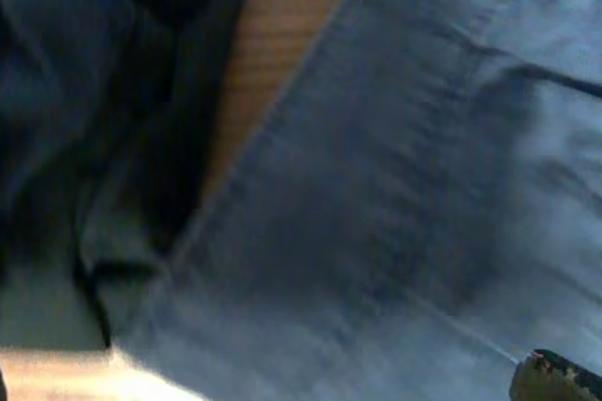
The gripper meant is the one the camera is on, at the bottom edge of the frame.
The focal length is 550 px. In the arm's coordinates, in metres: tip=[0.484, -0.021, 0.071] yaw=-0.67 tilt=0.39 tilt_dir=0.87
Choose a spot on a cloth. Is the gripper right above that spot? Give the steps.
Cloth: pixel (507, 194)
Going straight down, the gripper lands at: (254, 279)
Error right in the image ≈ 0.079 m
Error up in the image ≈ 0.027 m
Image right, in the arm's axes = (cos(yaw), sin(yaw)) = (cos(-0.67), sin(-0.67)) = (0.784, -0.621)
Image up, in the arm's axes = (-sin(yaw), cos(yaw)) = (0.621, 0.784)
Move = error right × image right + error up × image up = 0.079 × (0.784, -0.621) + 0.027 × (0.621, 0.784) = (0.079, -0.028) m
New position = tip + move = (0.484, -0.021) + (0.079, -0.028) = (0.563, -0.049) m
Length of the move = √(0.079² + (-0.028)²) = 0.084 m
Lined up (within 0.02 m)? 0.084 ≥ 0.02, so no
